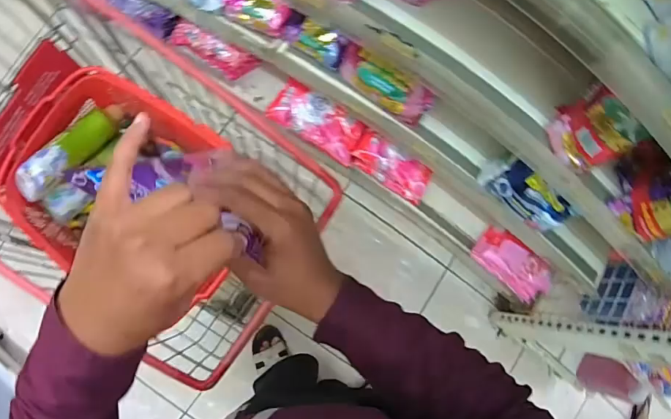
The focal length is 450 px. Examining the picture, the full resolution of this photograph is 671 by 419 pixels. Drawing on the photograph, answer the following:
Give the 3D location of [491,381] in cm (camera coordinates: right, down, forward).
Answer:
(13.5, 13.6, 33.7)

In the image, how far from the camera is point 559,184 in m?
0.717

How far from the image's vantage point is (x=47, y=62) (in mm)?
594

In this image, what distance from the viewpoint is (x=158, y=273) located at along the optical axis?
19.9 cm

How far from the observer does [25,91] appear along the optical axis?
58.1 cm

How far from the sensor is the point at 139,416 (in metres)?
1.142

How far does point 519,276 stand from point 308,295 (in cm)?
103.5

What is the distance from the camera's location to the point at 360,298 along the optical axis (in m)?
0.355

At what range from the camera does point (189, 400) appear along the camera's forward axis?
122.5 centimetres

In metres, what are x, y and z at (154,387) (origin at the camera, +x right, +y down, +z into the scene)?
(-0.495, 0.517, 1.139)

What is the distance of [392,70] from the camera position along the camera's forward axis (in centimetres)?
79.9

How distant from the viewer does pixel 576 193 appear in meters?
0.703

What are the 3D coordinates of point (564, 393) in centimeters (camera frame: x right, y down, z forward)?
(93.1, 67.2, 147.7)
